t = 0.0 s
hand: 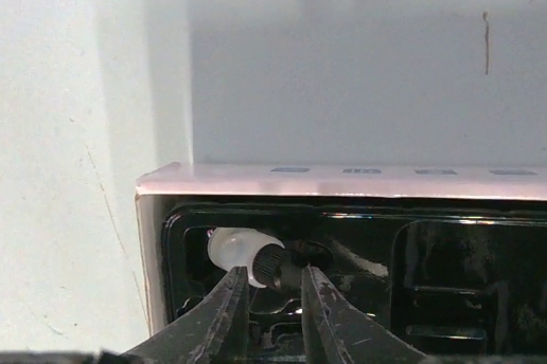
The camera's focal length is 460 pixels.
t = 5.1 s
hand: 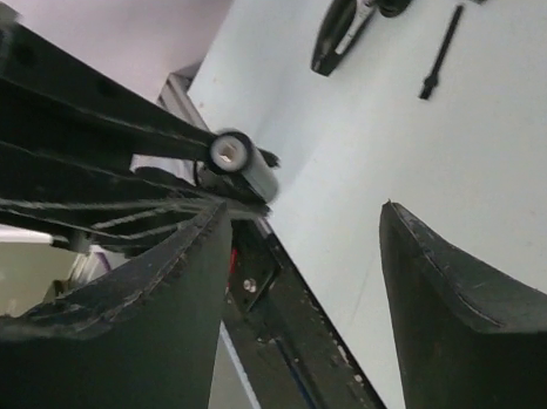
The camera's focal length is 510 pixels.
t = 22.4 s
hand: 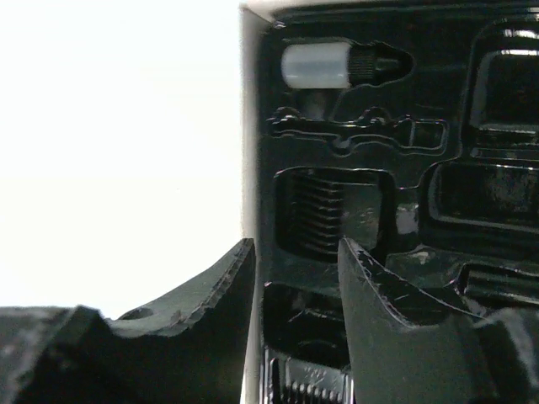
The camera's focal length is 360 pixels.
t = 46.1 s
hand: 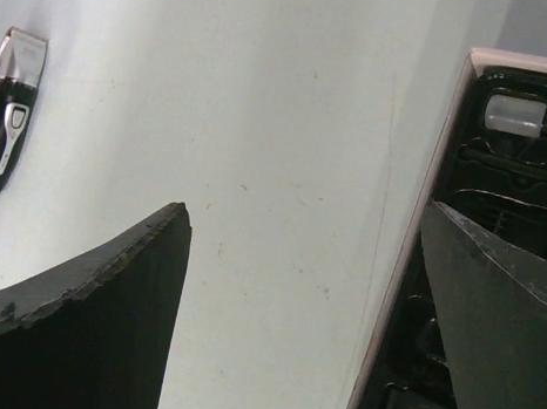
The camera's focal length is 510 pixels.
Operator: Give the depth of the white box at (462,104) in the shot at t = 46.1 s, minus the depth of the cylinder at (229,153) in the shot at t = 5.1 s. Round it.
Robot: 0.11m
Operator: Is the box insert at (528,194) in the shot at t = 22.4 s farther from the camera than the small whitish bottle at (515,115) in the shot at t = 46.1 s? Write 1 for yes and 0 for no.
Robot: 0
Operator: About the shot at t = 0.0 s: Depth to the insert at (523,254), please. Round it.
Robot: 0.20m
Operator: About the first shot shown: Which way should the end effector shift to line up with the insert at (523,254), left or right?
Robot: Right
